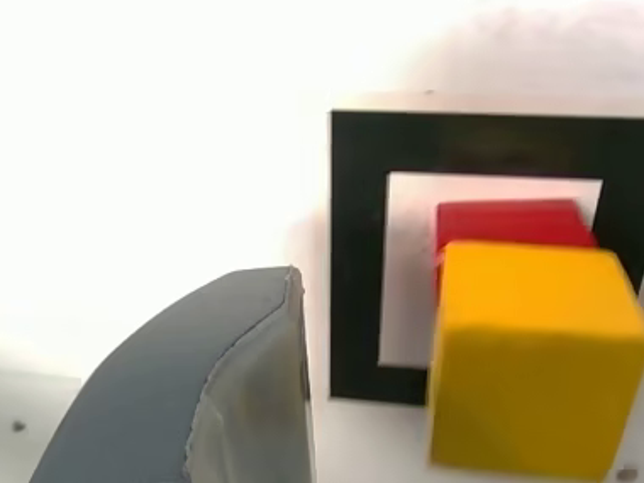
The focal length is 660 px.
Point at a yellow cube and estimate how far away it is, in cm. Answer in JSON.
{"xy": [534, 358], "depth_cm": 13.6}
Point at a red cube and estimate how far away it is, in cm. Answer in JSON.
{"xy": [514, 222], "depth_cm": 18.7}
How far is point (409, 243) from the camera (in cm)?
21.1
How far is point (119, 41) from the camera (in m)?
0.195
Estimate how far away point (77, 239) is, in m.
0.234
